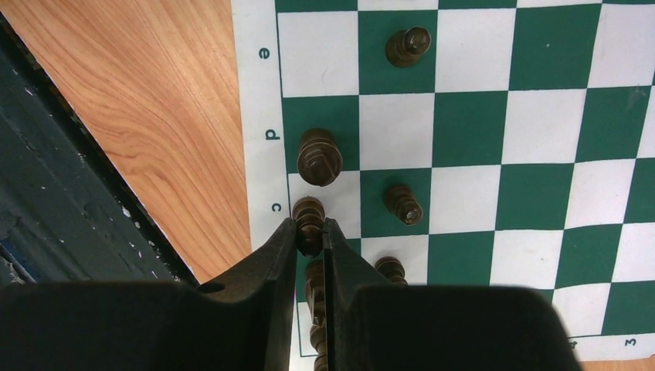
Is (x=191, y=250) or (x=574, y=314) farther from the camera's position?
(x=574, y=314)

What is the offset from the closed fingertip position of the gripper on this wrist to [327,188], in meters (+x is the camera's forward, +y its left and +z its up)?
(0.021, -0.007, 0.017)

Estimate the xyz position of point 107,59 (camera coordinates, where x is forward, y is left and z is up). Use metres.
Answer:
(0.151, 0.099, 0.057)

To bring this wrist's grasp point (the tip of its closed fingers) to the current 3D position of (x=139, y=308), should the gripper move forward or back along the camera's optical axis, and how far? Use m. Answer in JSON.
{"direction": "back", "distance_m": 0.117}

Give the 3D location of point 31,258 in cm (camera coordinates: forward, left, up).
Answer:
(17.1, 15.3, -3.9)

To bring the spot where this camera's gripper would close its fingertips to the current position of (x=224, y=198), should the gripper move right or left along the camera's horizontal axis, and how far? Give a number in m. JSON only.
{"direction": "left", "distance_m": 0.045}

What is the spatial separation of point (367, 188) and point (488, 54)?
0.282 ft

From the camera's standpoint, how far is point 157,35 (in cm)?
14.9

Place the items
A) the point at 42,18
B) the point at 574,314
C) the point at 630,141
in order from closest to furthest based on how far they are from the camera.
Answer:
the point at 42,18
the point at 630,141
the point at 574,314

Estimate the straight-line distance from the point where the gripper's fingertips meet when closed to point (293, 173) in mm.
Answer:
32

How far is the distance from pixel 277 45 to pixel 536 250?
0.176 meters

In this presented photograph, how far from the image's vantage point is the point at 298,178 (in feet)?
0.553

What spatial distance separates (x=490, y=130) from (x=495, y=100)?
1.4 cm

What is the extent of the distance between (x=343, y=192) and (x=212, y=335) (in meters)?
0.130

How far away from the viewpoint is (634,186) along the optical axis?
0.178 metres

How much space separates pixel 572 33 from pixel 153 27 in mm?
195

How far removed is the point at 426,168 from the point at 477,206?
0.036m

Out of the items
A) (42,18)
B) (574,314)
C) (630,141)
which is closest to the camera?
(42,18)

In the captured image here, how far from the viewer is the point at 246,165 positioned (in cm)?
16.6

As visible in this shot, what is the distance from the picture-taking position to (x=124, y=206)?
0.170m

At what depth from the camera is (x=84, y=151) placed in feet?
0.531

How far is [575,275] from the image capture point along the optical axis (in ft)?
0.625

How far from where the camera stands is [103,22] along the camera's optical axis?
0.482ft

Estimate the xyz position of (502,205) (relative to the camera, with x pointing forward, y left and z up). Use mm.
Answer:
(177, -95, -12)

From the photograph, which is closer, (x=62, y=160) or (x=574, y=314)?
(x=62, y=160)

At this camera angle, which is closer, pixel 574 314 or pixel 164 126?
pixel 164 126

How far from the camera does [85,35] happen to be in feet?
0.485
